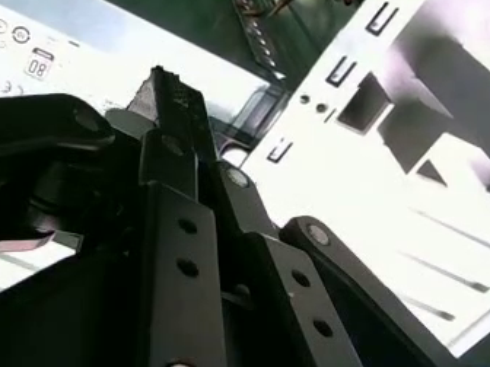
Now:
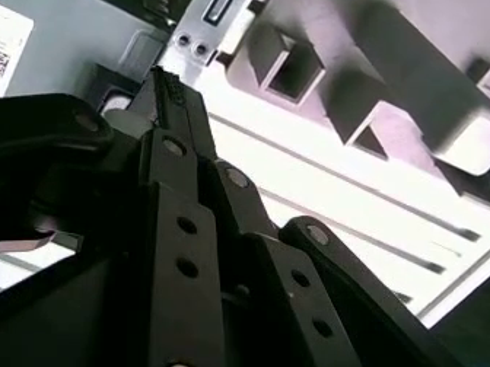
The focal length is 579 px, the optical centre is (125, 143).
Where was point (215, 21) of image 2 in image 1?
[336, 82]
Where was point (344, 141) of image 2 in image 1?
[406, 171]
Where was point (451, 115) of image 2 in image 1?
out of view
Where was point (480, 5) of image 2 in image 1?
out of view
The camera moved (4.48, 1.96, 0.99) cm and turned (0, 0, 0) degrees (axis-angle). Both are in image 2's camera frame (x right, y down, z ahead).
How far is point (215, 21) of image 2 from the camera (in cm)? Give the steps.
Same point in image 1: (336, 82)
Lens distortion: small
Without the rotation = (336, 82) rotated by (0, 0, 0) degrees = (336, 82)
Disparity in x = 336 − 215 = 121 px
Pixels from centre = 336 − 125 = 211 px
Depth = (focal length × move right − pixels from centre × move ahead) / disparity = (579 × 4.48 − 211 × 0.99) / 121 = (2593.92 − 208.89) / 121 = 2385.03 / 121 = 19.7 cm
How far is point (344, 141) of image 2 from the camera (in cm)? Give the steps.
Same point in image 1: (406, 171)
Lens distortion: small
Without the rotation = (406, 171) rotated by (0, 0, 0) degrees = (406, 171)
Disparity in x = 406 − 344 = 62 px
Pixels from centre = 406 − 125 = 281 px
Depth = (focal length × move right − pixels from centre × move ahead) / disparity = (579 × 4.48 − 281 × 0.99) / 62 = (2593.92 − 278.19) / 62 = 2315.73 / 62 = 37.4 cm
